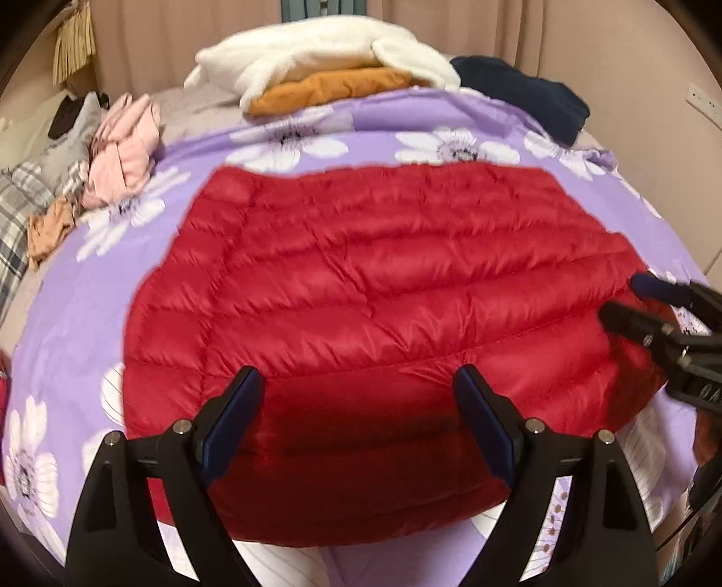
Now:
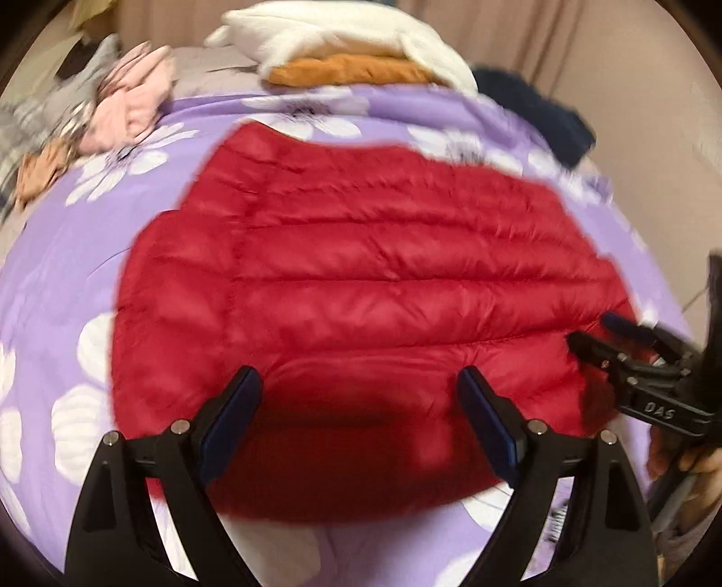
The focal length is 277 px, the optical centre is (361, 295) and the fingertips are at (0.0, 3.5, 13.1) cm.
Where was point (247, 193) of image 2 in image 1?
[224, 237]
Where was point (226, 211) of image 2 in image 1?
[205, 256]
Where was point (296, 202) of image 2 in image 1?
[268, 239]
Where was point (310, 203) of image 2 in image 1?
[280, 238]
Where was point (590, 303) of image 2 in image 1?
[598, 283]
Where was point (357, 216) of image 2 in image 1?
[323, 244]
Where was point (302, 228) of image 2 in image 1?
[273, 263]
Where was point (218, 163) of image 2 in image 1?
[196, 213]
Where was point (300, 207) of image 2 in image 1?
[271, 242]
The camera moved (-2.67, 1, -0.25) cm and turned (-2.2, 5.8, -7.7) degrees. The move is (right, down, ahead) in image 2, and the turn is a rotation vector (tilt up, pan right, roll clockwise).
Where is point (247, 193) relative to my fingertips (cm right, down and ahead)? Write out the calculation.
Same point in image 1: (224, 237)
Lens distortion: large, but it mostly cancels out here
With the camera's turn undone = (224, 237) rotated by (2.2, -5.8, 7.7) degrees = (196, 201)
Disparity in x = 196 - 247 = -51 px
Pixels from centre = 196 - 361 = -165 px
Depth = (focal length * move right - pixels from centre * move ahead) / disparity = (277 * (-2.67) - (-165) * (-0.25)) / (-51) = (-739.59 - 41.25) / (-51) = -780.84 / (-51) = 15.3 cm
Right of the camera: about -7.0 cm
Down from the camera: about -6.3 cm
Offset = (right, down, depth) - fingertips = (-7.0, -6.3, 15.3) - (0.0, 3.5, 13.1) = (-7.0, -9.8, 2.2) cm
Would closing now pinch that exact spot? no
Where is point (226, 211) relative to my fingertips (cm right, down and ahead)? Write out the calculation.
Same point in image 1: (205, 256)
Lens distortion: large, but it mostly cancels out here
With the camera's turn undone = (205, 256) rotated by (2.2, -5.8, 7.7) degrees = (172, 218)
Disparity in x = 172 - 226 = -54 px
Pixels from centre = 172 - 361 = -189 px
Depth = (focal length * move right - pixels from centre * move ahead) / disparity = (277 * (-2.67) - (-189) * (-0.25)) / (-54) = (-739.59 - 47.25) / (-54) = -786.84 / (-54) = 14.6 cm
Right of the camera: about -8.1 cm
Down from the camera: about -5.0 cm
Offset = (right, down, depth) - fingertips = (-8.1, -5.0, 14.6) - (0.0, 3.5, 13.1) = (-8.1, -8.5, 1.5) cm
Would closing now pinch that exact spot? no
